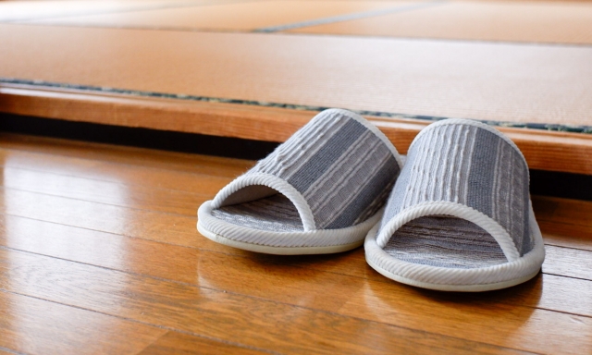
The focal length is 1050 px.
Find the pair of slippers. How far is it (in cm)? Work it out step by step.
Pixel: (388, 203)
Opposite edges: (208, 201), (533, 214)
Size in pixels = sqrt((533 - 208)^2 + (214 - 201)^2) = 325 px
Actual size: about 19.8 cm
Depth = focal length * actual size / size in pixels = 1050 * 19.8 / 325 = 64.0 cm
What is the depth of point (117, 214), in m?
0.712
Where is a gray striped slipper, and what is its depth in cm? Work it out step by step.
Pixel: (308, 190)
Opposite edges: (210, 238), (395, 150)
Size in pixels = sqrt((395 - 210)^2 + (238 - 150)^2) = 205 px
Actual size: about 12.8 cm
Depth = focal length * actual size / size in pixels = 1050 * 12.8 / 205 = 65.6 cm
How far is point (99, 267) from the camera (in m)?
0.622
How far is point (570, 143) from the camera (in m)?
0.735
